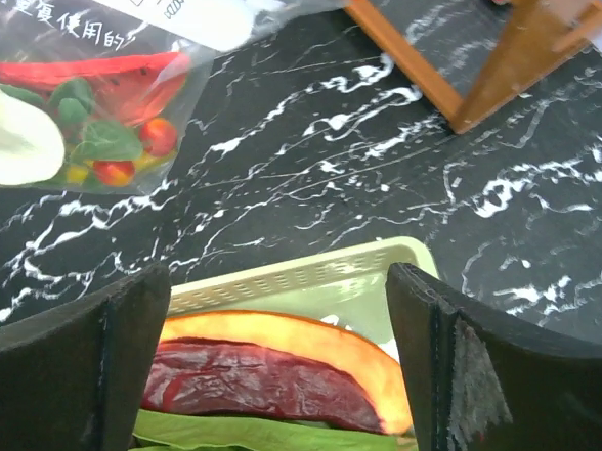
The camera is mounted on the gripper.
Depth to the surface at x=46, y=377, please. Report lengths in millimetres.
About 75 millimetres.

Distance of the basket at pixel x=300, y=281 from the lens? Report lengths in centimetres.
About 31.2 centimetres.

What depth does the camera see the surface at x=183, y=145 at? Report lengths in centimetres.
About 39.3 centimetres.

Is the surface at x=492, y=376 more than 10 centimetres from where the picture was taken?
No.

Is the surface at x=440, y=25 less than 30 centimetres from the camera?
No.

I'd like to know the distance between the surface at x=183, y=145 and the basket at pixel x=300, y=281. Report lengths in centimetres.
About 18.5 centimetres.

